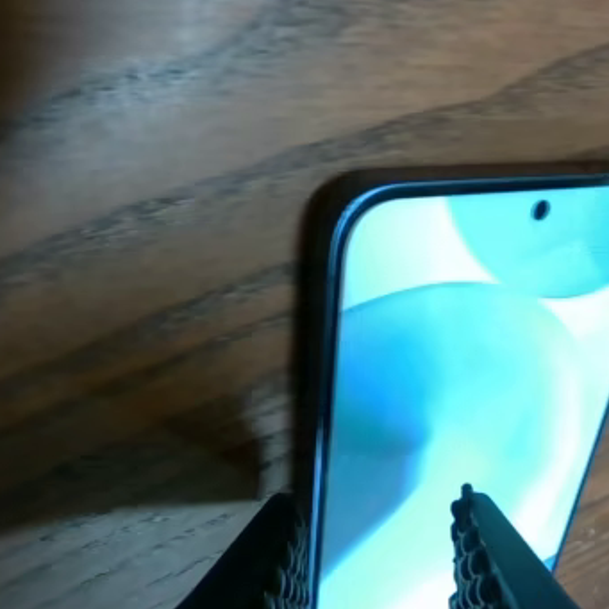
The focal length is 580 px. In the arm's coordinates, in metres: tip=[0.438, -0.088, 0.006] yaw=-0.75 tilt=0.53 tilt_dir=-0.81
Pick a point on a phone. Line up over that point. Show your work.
Phone: at (483, 268)
Spot straight below the gripper: (341, 499)
Error right in the image: about 0.026 m
Error up in the image: about 0.038 m
Image right, in the arm's axes = (cos(yaw), sin(yaw)) = (cos(-0.75), sin(-0.75)) = (0.732, -0.682)
Image up, in the arm's axes = (-sin(yaw), cos(yaw)) = (0.682, 0.732)
Move = error right * image right + error up * image up = 0.026 * (0.732, -0.682) + 0.038 * (0.682, 0.732) = (0.045, 0.010) m
New position = tip + move = (0.438, -0.088) + (0.045, 0.010) = (0.483, -0.078) m
Length of the move = sqrt(0.045^2 + 0.010^2) = 0.046 m
Already lined up (within 0.02 m)? 0.046 >= 0.02, so no
